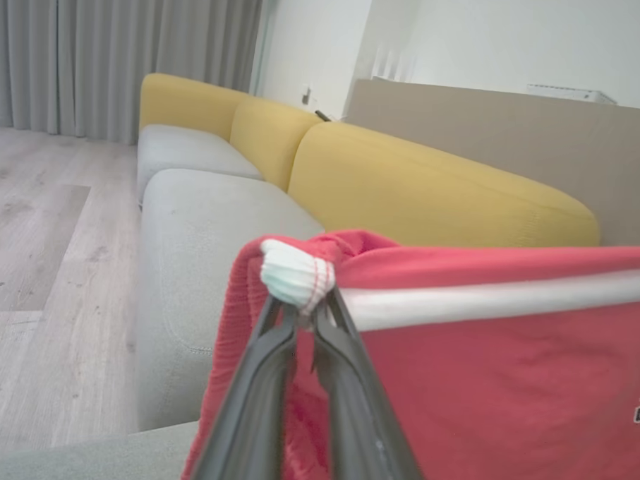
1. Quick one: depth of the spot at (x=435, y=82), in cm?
It's roughly 160.9 cm from the lens.
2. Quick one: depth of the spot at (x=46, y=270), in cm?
It's roughly 111.6 cm from the lens.
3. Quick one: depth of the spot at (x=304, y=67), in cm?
It's roughly 225.0 cm from the lens.
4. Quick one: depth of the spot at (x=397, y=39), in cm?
It's roughly 174.9 cm from the lens.
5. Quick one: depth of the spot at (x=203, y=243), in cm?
It's roughly 81.2 cm from the lens.
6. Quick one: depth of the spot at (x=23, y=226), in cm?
It's roughly 132.6 cm from the lens.
